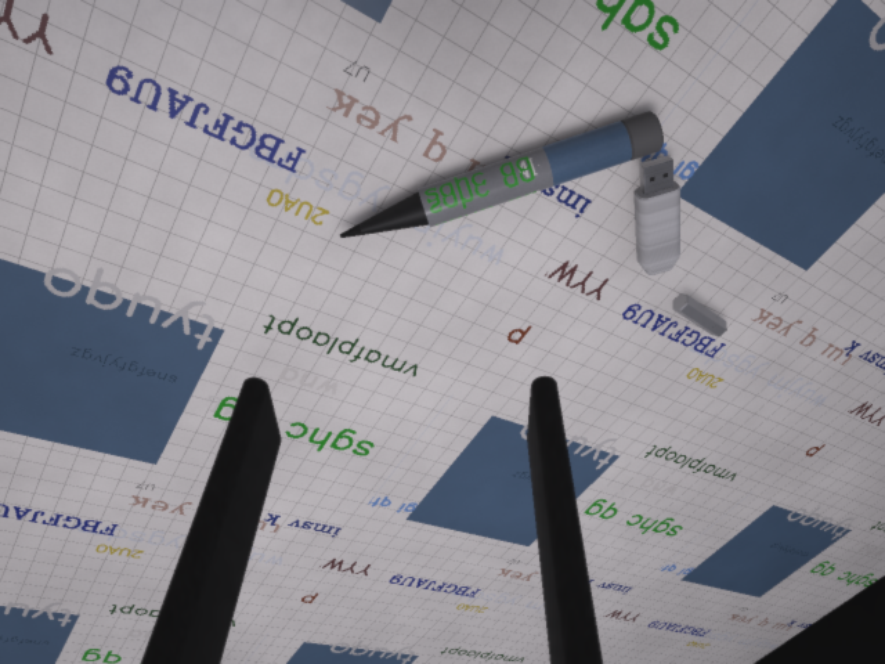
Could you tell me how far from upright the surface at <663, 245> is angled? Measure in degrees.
90°.
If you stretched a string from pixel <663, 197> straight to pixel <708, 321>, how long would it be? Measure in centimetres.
8 centimeters.
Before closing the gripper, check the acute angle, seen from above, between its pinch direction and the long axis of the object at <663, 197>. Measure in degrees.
79°.
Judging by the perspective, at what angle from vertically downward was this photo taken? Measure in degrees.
40°.
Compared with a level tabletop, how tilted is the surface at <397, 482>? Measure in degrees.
0°.
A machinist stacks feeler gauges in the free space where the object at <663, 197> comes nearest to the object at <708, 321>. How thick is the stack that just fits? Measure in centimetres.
2 centimeters.
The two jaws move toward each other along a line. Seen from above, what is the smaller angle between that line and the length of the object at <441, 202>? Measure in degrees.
14°.
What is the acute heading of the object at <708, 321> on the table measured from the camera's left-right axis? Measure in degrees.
38°.
